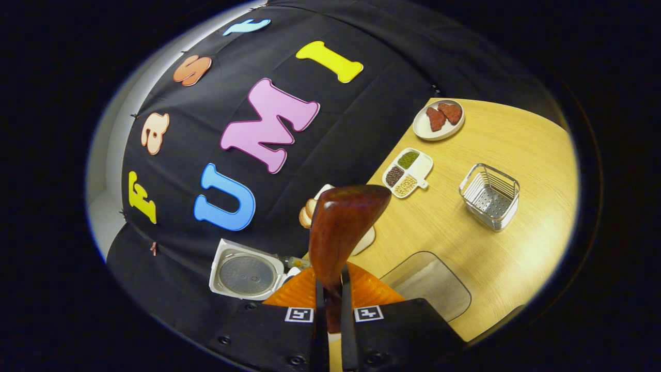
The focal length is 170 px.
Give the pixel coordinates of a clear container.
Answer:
[428,284]

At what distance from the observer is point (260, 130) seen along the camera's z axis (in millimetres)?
580

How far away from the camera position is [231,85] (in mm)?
463

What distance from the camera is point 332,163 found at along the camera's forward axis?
698mm

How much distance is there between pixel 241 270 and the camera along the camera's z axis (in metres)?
0.402

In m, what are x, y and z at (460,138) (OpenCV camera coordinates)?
(0.372, -0.168, 0.347)

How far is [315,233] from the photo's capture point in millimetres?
78

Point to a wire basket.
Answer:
(489, 196)

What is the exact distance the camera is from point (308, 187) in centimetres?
72.2

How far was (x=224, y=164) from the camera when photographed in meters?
0.598

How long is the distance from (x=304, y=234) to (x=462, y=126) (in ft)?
2.845

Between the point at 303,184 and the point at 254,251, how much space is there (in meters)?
0.387

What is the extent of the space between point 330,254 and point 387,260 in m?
0.403

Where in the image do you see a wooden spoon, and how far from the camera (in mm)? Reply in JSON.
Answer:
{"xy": [341, 227], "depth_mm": 73}

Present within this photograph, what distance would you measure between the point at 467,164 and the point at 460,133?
12.6 cm

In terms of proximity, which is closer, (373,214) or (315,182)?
(373,214)

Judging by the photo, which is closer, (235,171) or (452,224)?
(452,224)

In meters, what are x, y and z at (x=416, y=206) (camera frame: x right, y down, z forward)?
(0.234, 0.052, 0.412)

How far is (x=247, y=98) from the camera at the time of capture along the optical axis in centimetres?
50.9

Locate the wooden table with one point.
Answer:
(516,155)

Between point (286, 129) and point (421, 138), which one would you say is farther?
point (286, 129)
